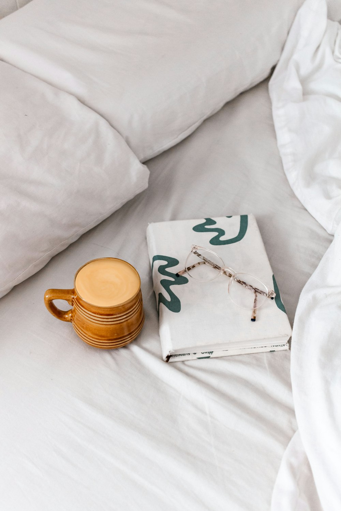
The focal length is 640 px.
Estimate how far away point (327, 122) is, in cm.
104.8
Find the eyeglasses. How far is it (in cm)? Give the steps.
Pixel: (235, 279)
Endpoints: (187, 256), (265, 301)
Span in the image = √((265 - 187)² + (301 - 256)²) = 90 px
Physical span ≈ 12.1 cm
Depth = focal length × physical span / span in the image = 640 × 12.1 / 90 = 86.0 cm
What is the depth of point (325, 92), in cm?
111.8
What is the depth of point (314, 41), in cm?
115.8
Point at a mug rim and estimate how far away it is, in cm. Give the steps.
Pixel: (106, 305)
Endpoints: (73, 283), (141, 283)
Span in the image = 141 - 73 = 68 px
Physical span ≈ 7.8 cm
Depth = focal length × physical span / span in the image = 640 × 7.8 / 68 = 73.4 cm
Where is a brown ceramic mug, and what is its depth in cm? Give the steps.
Pixel: (102, 303)
Endpoints: (48, 289), (143, 316)
Span in the image = √((143 - 48)² + (316 - 289)²) = 99 px
Physical span ≈ 11.9 cm
Depth = focal length × physical span / span in the image = 640 × 11.9 / 99 = 76.9 cm
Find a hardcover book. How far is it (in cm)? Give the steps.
Pixel: (216, 296)
Endpoints: (176, 220), (251, 352)
Span in the image = √((251 - 176)² + (352 - 220)²) = 152 px
Physical span ≈ 20.0 cm
Depth = focal length × physical span / span in the image = 640 × 20.0 / 152 = 84.2 cm
